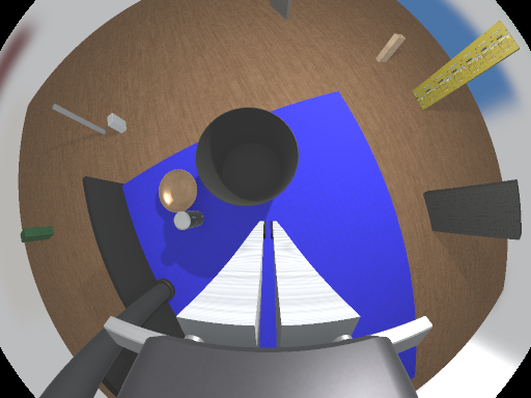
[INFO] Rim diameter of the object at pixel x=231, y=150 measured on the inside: 241 millimeters
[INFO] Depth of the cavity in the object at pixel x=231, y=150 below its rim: 201 millimeters
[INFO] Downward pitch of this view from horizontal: 87 degrees
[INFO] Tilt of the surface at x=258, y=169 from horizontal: 0 degrees
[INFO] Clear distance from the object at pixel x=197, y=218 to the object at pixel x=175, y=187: 13 millimeters
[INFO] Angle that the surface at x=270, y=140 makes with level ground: 79 degrees
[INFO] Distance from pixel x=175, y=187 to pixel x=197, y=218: 165 millimeters
